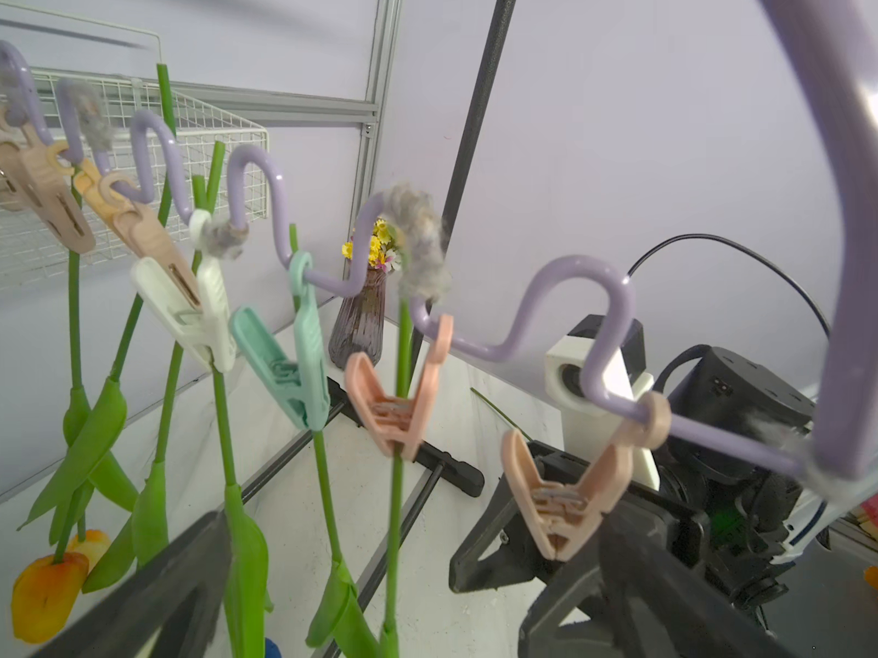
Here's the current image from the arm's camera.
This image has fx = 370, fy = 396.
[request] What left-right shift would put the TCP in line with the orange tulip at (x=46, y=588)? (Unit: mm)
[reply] 222 mm to the left
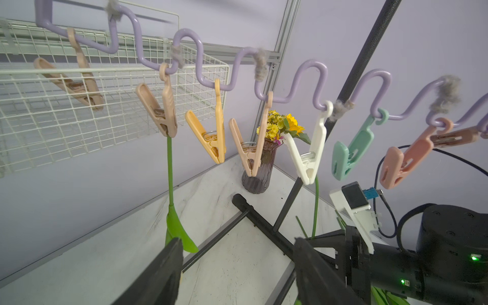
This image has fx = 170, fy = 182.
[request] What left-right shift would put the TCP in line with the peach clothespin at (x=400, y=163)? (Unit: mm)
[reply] 168 mm to the right
